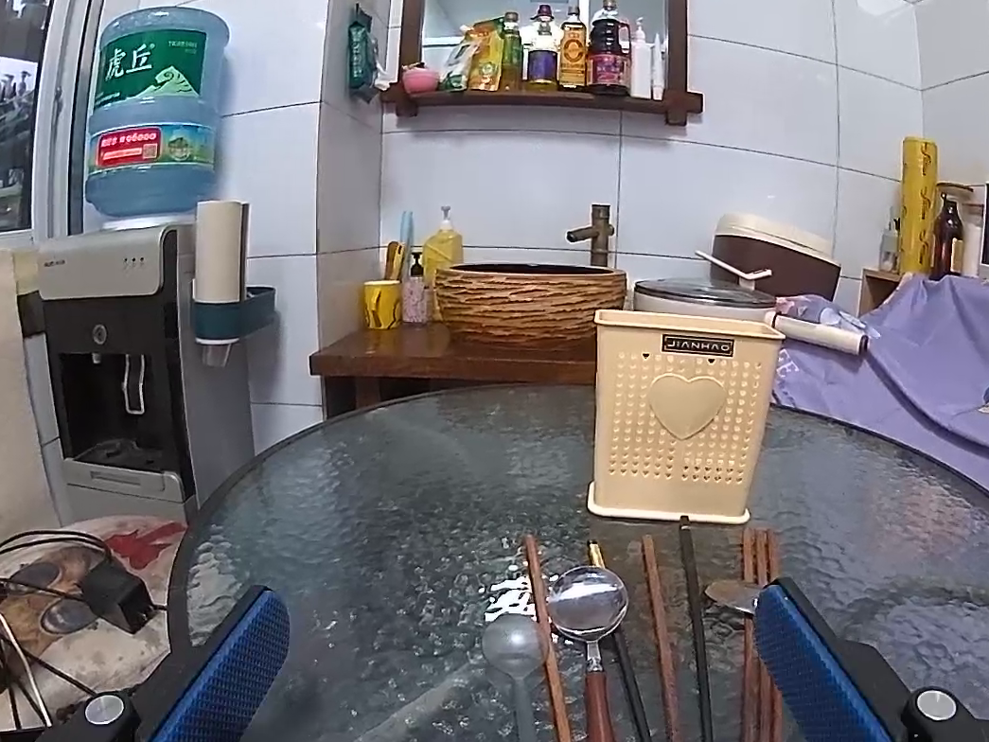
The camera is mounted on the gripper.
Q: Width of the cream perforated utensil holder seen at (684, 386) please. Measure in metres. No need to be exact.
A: 0.13 meters
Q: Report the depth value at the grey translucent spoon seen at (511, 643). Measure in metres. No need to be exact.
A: 0.30 meters
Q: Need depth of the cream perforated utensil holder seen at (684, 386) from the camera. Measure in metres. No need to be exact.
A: 0.41 meters
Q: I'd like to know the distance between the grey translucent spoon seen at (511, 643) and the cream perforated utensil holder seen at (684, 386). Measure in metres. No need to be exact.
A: 0.22 meters
